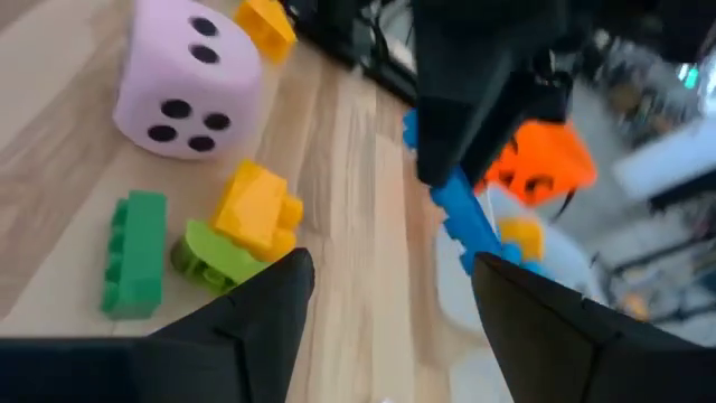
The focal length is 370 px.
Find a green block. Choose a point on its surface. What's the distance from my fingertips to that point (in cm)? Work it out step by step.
Where the fingertips would meet: pixel (393, 265), depth ~ 10.9 cm
Green block: pixel (135, 247), depth ~ 18.9 cm
Forward = object depth - fingertip depth = 18.9 - 10.9 = 8.0 cm
Right of the fingertips ~ -12.7 cm
Down from the fingertips ~ 0.5 cm
Straight-line distance = sqrt(forward**2 + right**2 + down**2) = sqrt(8.0**2 + (-12.7)**2 + 0.5**2) = 15.0 cm
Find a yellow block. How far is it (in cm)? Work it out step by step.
Pixel: (260, 212)
Edges: (225, 193), (294, 232)
Apparent size = sqrt((294 - 225)**2 + (232 - 193)**2) = 79 px
Actual size ~ 5.7 cm
Distance from the camera = focal length * actual size / apparent size = 370 * 5.7 / 79 = 26.7 cm
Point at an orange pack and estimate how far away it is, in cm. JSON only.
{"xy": [543, 168], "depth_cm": 43.3}
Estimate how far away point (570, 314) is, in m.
0.07
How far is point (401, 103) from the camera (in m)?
0.54
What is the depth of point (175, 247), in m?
0.23
